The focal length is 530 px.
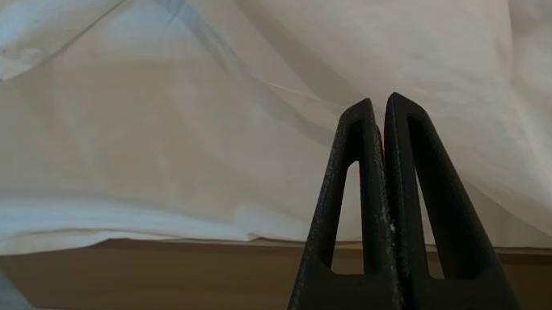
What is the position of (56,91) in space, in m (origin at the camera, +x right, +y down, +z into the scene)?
(-0.213, -0.063, 0.536)

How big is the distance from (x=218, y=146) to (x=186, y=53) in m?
0.10

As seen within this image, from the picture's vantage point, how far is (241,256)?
2.228ft

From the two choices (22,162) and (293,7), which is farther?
(22,162)

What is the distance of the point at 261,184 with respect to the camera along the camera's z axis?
1.721ft

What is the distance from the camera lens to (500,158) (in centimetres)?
32.2

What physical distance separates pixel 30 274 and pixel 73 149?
389 mm

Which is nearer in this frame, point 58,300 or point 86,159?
point 86,159

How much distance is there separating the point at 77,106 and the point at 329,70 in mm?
285

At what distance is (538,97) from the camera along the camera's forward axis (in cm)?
33.8

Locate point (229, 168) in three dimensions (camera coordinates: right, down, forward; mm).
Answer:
(-45, 13, 531)

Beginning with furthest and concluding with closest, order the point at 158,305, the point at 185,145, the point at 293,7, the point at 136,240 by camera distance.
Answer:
1. the point at 158,305
2. the point at 136,240
3. the point at 185,145
4. the point at 293,7

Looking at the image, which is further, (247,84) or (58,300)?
(58,300)

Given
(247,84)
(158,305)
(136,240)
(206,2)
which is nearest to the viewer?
(206,2)

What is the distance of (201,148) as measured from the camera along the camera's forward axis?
0.53 m

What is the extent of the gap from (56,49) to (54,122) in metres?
0.09

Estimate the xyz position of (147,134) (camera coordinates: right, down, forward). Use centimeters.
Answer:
(-12.7, -2.1, 54.1)

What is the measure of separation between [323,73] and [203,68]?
0.13 metres

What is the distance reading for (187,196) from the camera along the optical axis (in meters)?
0.58

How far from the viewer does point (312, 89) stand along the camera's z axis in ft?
1.36

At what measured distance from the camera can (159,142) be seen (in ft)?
1.79

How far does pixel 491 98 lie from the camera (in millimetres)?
314

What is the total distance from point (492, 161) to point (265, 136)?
0.22 meters
